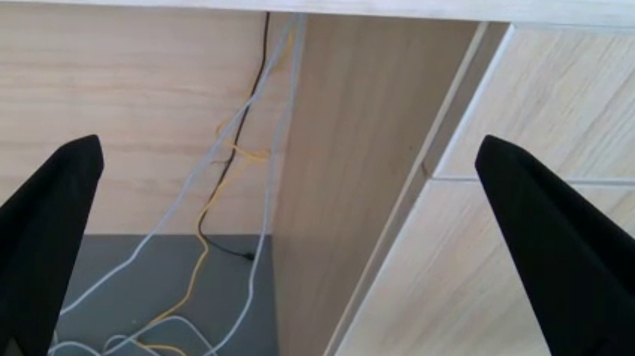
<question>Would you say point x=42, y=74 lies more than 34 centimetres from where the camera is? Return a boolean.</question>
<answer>True</answer>
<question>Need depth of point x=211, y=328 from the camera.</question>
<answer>106.6 centimetres.</answer>
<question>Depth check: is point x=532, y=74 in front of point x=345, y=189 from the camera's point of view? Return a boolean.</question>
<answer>True</answer>
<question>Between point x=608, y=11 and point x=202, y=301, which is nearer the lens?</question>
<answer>Point x=608, y=11.</answer>
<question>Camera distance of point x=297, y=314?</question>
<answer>84.7 centimetres.</answer>
